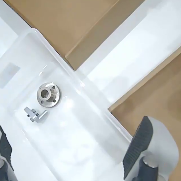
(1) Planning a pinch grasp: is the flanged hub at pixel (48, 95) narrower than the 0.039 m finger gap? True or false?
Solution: false
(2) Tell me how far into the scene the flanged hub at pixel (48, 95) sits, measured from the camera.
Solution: 0.292 m
